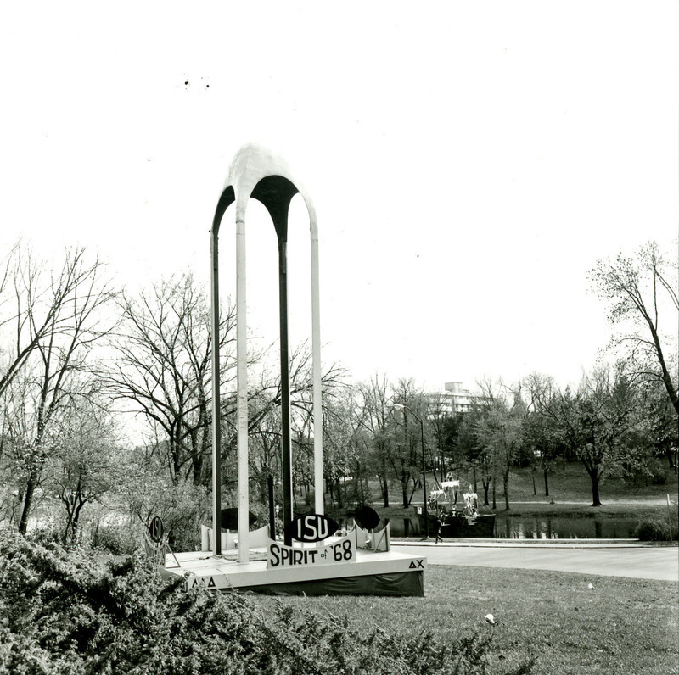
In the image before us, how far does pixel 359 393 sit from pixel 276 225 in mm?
34289

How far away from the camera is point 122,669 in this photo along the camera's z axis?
3842mm

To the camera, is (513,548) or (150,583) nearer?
(150,583)

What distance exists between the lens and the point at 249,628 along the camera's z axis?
433cm

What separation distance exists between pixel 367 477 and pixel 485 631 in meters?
43.2

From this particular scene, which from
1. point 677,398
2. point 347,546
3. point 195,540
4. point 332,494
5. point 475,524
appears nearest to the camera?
point 347,546

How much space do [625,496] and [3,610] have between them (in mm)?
52752

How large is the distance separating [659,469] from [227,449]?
40.7 metres

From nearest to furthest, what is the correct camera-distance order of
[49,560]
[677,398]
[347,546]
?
[49,560], [347,546], [677,398]

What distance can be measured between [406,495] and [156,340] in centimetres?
2826

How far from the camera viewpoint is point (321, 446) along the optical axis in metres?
10.5

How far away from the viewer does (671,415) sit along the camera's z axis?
30.6 meters

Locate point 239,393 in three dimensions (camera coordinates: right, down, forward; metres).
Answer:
(-1.48, 0.83, 9.78)

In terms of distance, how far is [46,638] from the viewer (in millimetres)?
4164

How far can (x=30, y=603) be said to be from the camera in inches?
175

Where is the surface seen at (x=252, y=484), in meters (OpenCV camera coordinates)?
(-3.17, 5.36, 23.92)

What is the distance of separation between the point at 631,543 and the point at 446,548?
241 inches

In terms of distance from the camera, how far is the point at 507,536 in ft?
106

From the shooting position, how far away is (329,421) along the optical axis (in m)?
25.2

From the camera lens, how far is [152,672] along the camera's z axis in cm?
380

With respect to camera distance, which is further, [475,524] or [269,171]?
[475,524]

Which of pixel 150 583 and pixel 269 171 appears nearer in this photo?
pixel 150 583

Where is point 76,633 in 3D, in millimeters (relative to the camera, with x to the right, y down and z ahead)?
(-1745, 1964, 4363)
